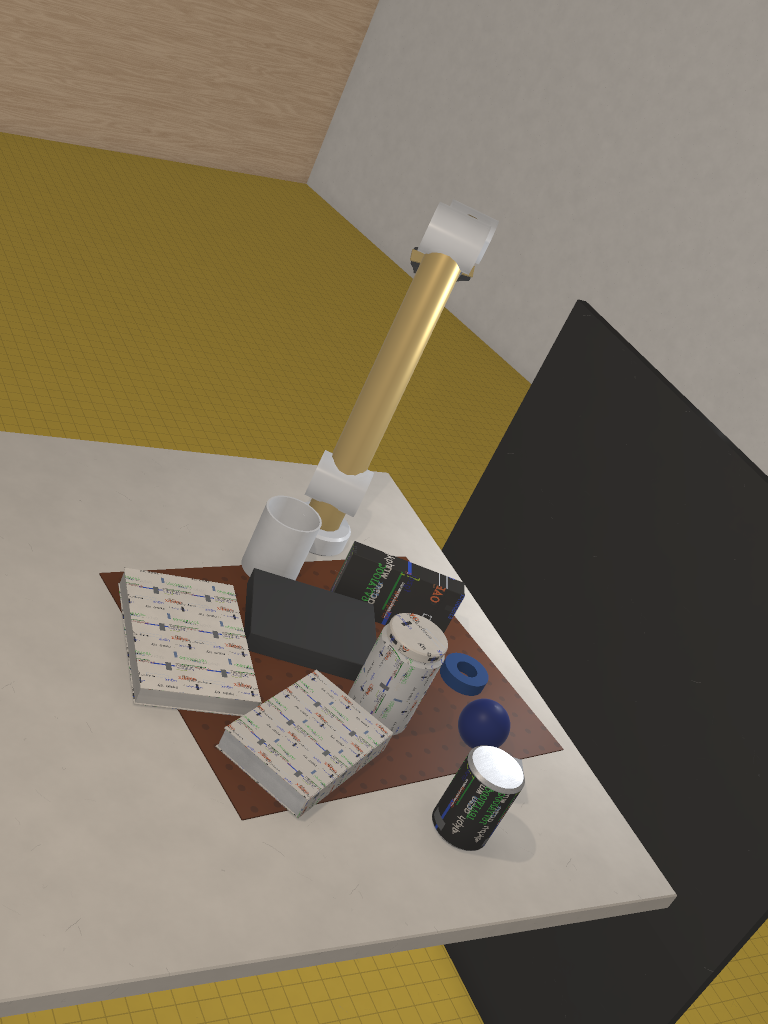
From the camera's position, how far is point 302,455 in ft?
11.654

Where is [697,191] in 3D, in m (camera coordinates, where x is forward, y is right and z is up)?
(4.199, 1.094, 1.119)

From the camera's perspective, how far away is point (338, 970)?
82.90 inches

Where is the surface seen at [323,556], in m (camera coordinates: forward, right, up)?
(1.826, -0.092, -0.068)

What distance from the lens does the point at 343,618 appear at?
1.659m

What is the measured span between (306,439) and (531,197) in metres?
1.700

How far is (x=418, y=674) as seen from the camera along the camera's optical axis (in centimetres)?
148.0

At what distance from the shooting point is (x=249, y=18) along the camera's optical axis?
4.973m

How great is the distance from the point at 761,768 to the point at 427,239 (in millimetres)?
878

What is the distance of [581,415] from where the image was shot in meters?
2.043

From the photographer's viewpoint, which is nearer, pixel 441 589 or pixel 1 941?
pixel 1 941

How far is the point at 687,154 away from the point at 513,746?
3155 mm

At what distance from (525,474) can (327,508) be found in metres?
0.493

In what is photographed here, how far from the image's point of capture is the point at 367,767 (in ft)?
4.852

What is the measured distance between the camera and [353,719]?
1.491m

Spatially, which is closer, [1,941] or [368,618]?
[1,941]
